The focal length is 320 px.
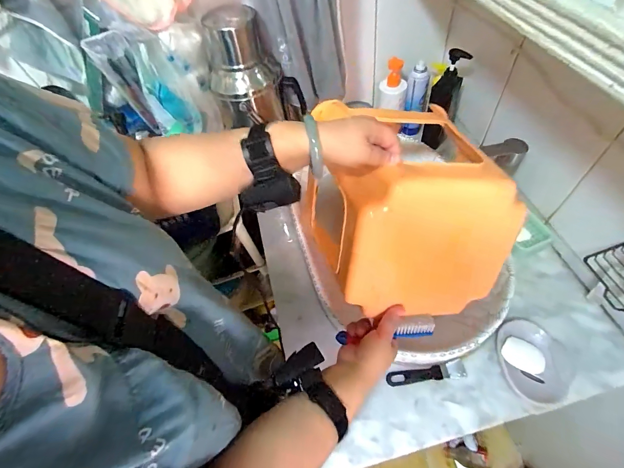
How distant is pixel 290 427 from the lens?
0.36 m

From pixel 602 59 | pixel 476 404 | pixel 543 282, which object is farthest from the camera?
pixel 543 282

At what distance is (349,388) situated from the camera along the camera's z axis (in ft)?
1.33

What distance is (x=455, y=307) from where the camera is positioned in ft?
1.61

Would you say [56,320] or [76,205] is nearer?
[56,320]

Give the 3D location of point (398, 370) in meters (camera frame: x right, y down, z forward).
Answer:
(0.157, 0.247, 0.576)

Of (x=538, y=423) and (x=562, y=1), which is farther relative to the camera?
(x=538, y=423)

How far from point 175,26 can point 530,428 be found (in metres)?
1.50

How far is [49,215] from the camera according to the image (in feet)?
0.76

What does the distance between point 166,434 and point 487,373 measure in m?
0.54

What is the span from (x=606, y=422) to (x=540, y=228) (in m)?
0.75

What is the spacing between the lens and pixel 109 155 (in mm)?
307

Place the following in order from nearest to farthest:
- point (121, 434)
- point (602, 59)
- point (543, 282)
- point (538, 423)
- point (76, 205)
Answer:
point (121, 434), point (76, 205), point (602, 59), point (543, 282), point (538, 423)

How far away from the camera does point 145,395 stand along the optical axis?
23.9 centimetres

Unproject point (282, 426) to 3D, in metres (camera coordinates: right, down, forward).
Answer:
(-0.034, 0.219, 0.363)

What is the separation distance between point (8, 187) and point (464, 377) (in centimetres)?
64.9

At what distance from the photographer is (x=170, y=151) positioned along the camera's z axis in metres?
0.37

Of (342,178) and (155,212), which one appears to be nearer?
(155,212)

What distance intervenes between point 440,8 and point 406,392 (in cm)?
74.0

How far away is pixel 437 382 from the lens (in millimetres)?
559

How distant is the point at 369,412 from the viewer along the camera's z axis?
0.55 meters

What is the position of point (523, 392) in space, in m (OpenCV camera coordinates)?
(0.338, 0.253, 0.509)

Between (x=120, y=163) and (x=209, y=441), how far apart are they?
0.916 feet
